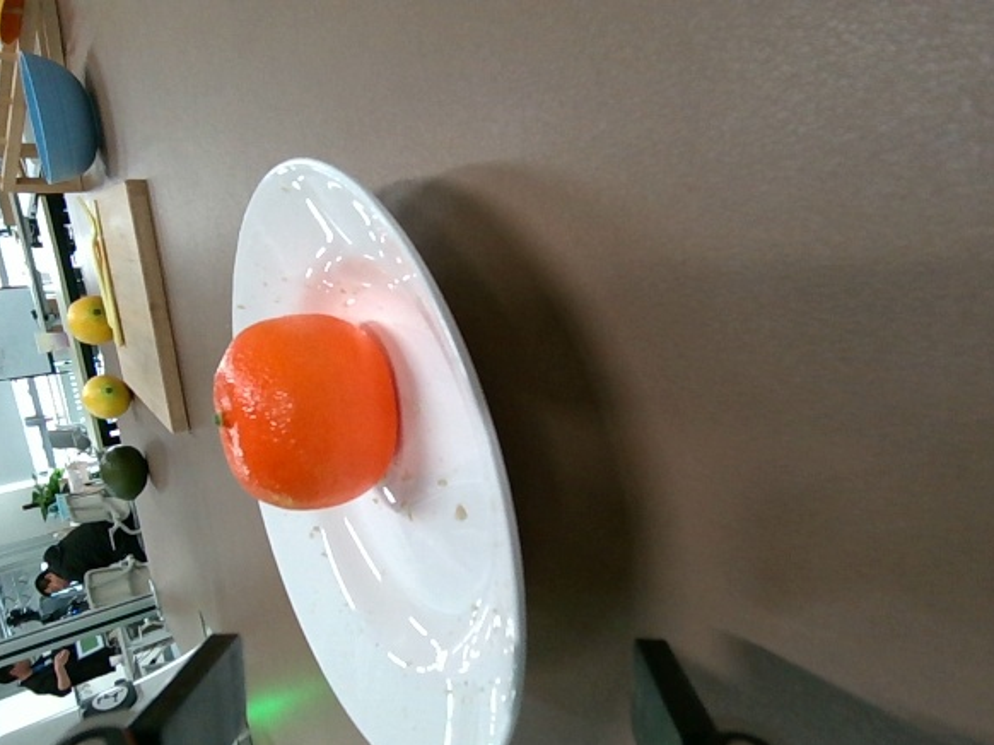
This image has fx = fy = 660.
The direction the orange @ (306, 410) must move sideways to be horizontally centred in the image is right.
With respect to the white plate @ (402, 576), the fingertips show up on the right side of the frame.
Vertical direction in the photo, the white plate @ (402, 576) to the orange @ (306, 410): up.
